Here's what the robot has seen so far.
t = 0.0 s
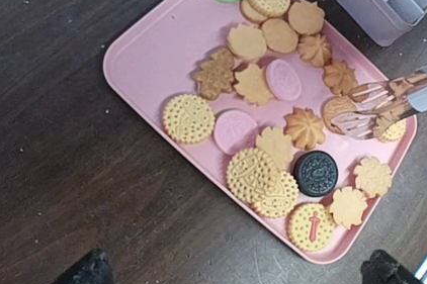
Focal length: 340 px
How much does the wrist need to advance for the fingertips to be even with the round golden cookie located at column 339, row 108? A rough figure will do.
25 centimetres.
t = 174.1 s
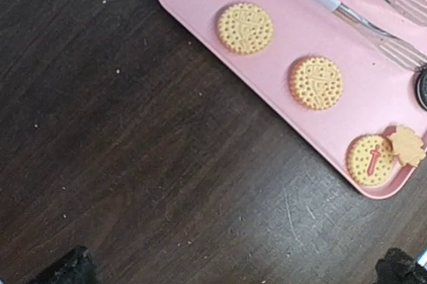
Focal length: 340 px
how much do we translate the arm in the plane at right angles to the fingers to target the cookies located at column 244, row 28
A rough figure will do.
Right 1 centimetre and up 2 centimetres.
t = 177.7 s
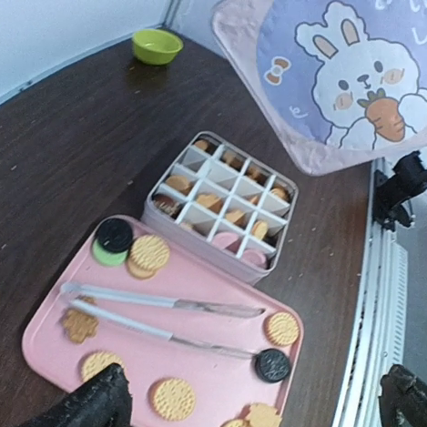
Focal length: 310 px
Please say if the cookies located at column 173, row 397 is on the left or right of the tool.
Left.
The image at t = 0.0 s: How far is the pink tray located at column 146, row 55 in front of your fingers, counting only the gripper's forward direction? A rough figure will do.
25 centimetres.
